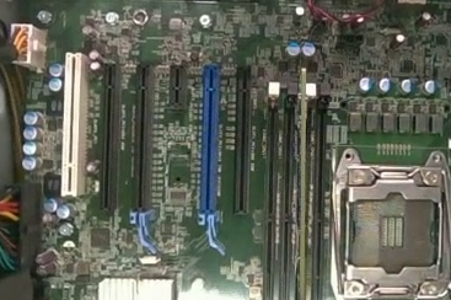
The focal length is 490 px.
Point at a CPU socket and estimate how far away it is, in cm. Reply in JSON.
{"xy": [392, 237], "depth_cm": 30.6}
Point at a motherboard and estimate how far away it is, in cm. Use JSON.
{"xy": [234, 157], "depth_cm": 30.5}
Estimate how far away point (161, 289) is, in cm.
29.7
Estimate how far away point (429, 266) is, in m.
0.305
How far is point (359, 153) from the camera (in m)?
0.308
